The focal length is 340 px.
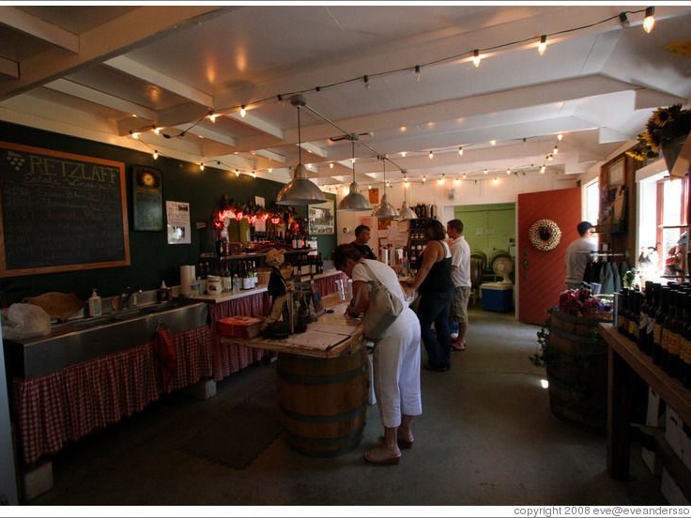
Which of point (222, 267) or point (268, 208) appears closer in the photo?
point (222, 267)

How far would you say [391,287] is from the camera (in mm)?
2426

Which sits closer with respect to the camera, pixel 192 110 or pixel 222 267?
pixel 192 110

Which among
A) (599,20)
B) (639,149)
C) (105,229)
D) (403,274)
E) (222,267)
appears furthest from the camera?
(403,274)

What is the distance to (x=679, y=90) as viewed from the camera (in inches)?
106

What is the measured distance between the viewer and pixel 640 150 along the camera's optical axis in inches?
115

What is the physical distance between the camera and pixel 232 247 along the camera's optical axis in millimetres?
4961

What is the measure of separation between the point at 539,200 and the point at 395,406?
526 centimetres

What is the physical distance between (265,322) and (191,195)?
2840 mm

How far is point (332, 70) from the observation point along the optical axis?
2838mm

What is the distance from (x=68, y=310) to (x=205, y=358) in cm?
130

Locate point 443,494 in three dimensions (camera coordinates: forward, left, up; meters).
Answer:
(2.16, -0.62, -1.49)

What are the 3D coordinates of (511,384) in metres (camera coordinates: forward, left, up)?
(3.73, -1.81, -1.37)

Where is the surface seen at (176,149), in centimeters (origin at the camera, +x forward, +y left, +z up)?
(435, 215, 140)

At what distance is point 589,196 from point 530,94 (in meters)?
3.90

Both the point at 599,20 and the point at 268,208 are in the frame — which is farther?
the point at 268,208

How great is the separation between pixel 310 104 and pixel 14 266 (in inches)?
120

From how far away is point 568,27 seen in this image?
2.13m

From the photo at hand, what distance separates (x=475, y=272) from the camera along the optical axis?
26.4ft

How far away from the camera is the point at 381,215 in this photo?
538 centimetres

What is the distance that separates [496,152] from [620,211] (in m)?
1.99

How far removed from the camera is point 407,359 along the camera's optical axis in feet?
8.34

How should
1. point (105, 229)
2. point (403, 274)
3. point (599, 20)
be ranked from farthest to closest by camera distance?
point (403, 274)
point (105, 229)
point (599, 20)
